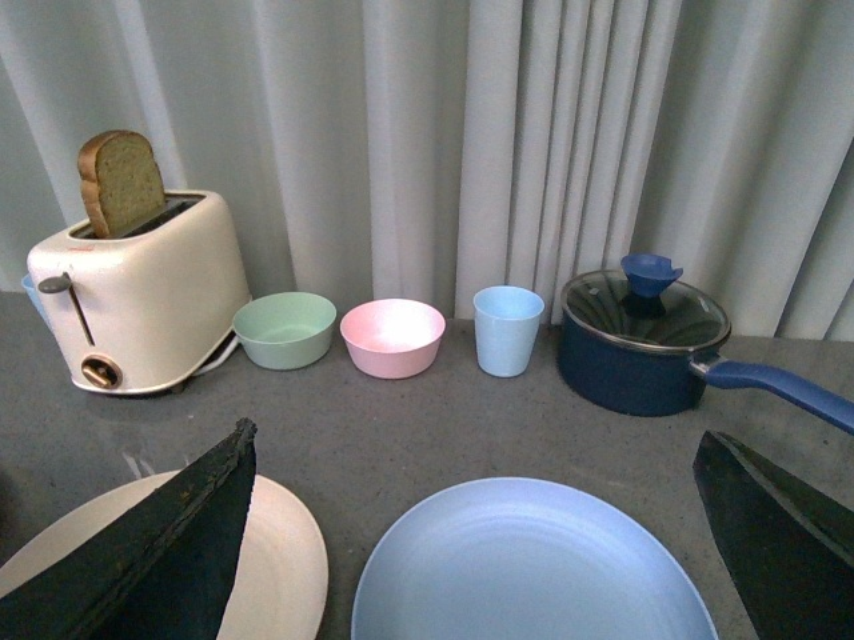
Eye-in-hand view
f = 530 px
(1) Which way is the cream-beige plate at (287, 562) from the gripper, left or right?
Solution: left
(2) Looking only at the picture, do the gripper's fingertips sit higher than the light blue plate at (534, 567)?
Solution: yes
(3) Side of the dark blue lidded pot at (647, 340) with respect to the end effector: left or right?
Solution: right
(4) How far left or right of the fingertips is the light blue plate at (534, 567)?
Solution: 6.8 cm right
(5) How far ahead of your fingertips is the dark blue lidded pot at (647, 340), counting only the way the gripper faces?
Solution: 34.4 cm
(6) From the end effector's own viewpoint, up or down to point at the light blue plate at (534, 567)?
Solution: down
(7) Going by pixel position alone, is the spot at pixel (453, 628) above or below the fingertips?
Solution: below
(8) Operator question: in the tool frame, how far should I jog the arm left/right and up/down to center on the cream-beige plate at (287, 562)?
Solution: 10.7 cm left, 25.9 cm down
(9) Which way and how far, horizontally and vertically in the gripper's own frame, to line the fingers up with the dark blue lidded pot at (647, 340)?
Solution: 19.5 cm right, 18.8 cm down
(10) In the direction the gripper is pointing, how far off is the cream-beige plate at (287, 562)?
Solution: 16.2 cm
